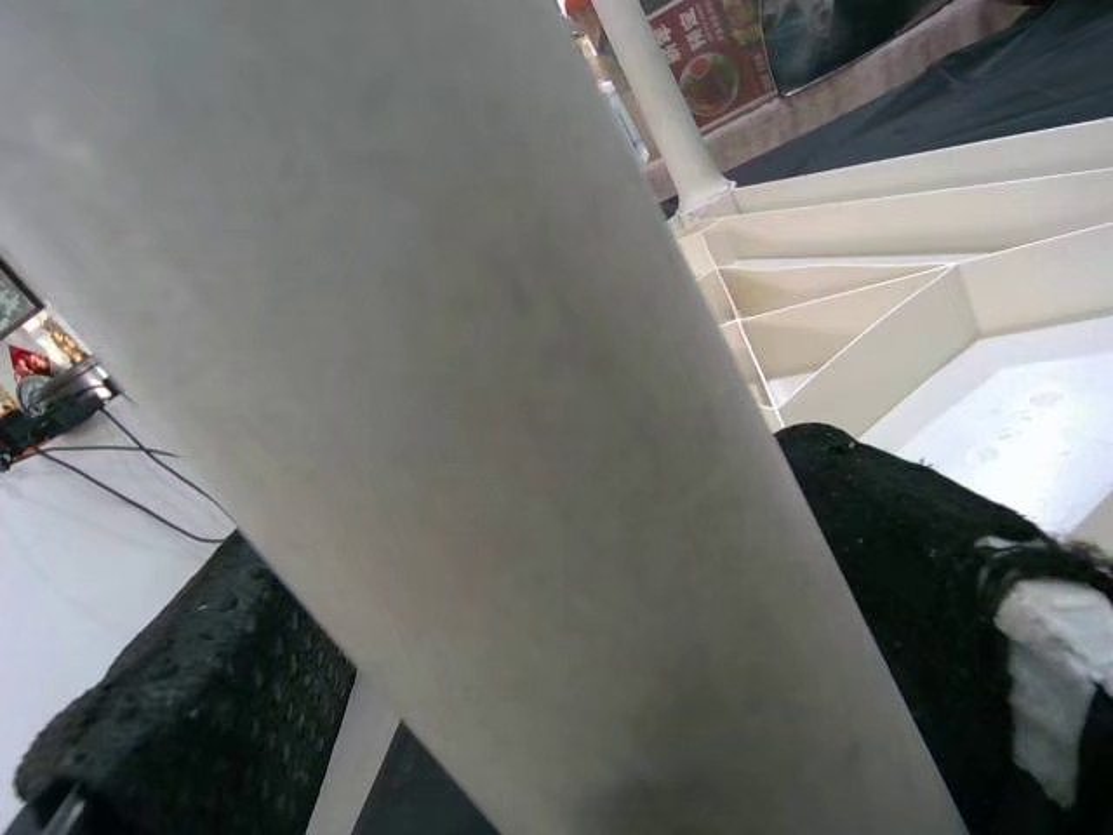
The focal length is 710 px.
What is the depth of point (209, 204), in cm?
5.4
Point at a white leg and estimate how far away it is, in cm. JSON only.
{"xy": [524, 437], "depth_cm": 5.6}
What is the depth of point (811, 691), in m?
0.059
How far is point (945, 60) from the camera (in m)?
0.709
